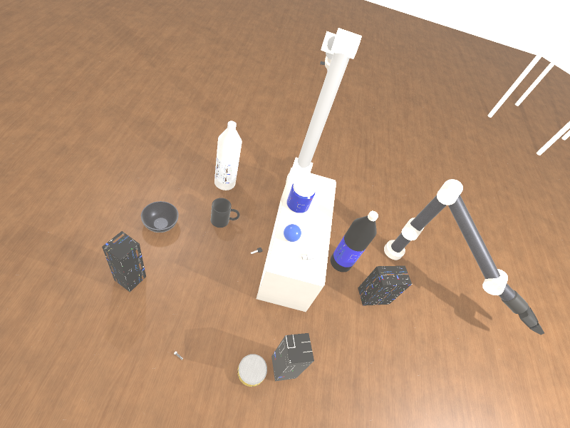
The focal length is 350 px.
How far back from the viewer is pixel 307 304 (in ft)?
3.785

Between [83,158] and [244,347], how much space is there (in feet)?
3.200

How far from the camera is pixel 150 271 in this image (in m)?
1.169

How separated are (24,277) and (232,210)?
0.678 m

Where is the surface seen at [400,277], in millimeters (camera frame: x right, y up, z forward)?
(387, -211, 1165)

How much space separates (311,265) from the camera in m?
1.082

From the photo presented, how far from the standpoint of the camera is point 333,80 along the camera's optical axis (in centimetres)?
117.6

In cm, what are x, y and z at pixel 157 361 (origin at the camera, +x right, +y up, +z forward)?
(-37.1, -42.7, 101.1)

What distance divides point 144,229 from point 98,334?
382mm

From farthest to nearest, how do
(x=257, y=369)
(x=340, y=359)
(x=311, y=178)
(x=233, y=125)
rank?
1. (x=311, y=178)
2. (x=233, y=125)
3. (x=340, y=359)
4. (x=257, y=369)

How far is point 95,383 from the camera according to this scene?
0.946 m

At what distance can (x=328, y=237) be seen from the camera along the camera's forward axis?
3.811 ft

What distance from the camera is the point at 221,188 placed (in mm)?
1440

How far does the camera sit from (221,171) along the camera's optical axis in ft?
4.472

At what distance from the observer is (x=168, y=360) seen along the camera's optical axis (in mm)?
1019

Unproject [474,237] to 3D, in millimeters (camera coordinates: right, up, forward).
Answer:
(612, -75, 1127)

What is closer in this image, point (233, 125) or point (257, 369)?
point (257, 369)

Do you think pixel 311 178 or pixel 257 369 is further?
pixel 311 178

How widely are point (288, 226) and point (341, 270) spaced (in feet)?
1.167

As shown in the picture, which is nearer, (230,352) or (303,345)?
(303,345)

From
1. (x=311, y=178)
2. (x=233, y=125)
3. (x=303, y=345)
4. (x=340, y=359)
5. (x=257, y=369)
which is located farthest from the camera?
(x=311, y=178)

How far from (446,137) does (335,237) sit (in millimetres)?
1111

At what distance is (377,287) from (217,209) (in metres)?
0.654
